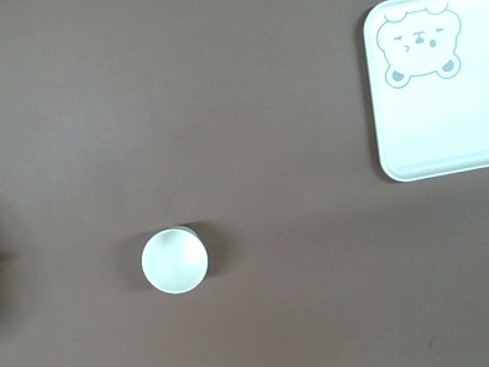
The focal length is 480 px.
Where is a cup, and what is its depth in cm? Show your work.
Pixel: (174, 253)
Endpoints: (160, 231), (189, 290)
Size in the image = sqrt((189 - 160)**2 + (290 - 231)**2) = 66 px
Physical size ~ 7.8 cm
Distance from the camera = focal length * physical size / size in the image = 480 * 7.8 / 66 = 56.7 cm
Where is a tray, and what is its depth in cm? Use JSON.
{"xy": [476, 64], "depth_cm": 58.8}
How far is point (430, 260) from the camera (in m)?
0.632
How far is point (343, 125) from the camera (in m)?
0.608
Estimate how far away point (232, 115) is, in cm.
61.1
